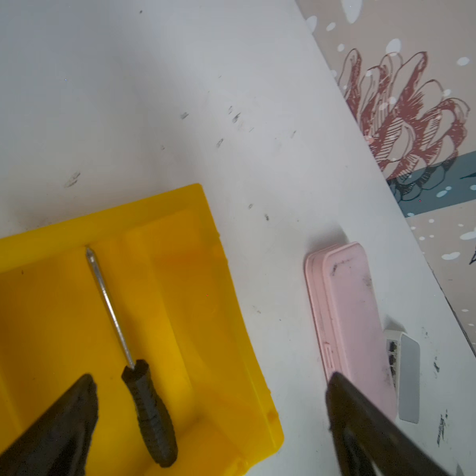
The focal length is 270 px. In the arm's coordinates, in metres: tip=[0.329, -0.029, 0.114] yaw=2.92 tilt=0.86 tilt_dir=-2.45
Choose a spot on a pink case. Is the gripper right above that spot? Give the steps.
Pink case: pixel (336, 268)
Where the gripper would land: (131, 347)
Offset right in the image ≈ 0.216 m
Offset up in the image ≈ 0.047 m
Image right, in the arm's axes = (cos(yaw), sin(yaw)) = (cos(2.92), sin(2.92)) = (-0.976, 0.220)
Image up, in the arm's axes = (-sin(yaw), cos(yaw)) = (-0.220, -0.976)
Move = offset right × image right + offset up × image up = 0.216 × (-0.976, 0.220) + 0.047 × (-0.220, -0.976) = (-0.221, 0.002) m
Goal = tip + move = (0.329, -0.029) + (-0.221, 0.002) = (0.108, -0.027) m
Length of the move = √((-0.221)² + 0.002²) = 0.221 m
Lined up (within 0.02 m)? 0.221 ≥ 0.02, so no
